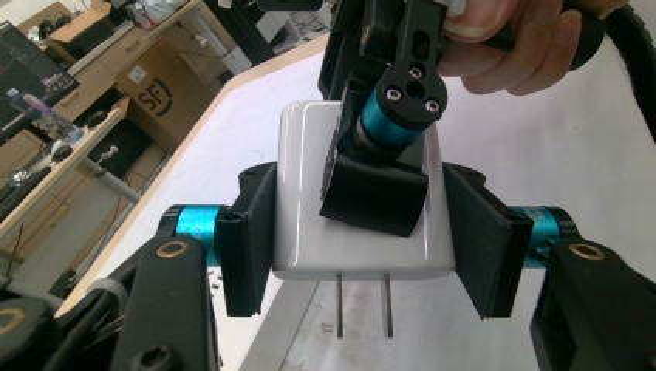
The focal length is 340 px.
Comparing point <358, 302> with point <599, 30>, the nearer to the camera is point <599, 30>.
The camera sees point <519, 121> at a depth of 22.0 cm.
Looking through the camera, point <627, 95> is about 19.2 cm away.
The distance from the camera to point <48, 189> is 132.4 cm.
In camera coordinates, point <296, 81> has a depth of 46.3 cm.
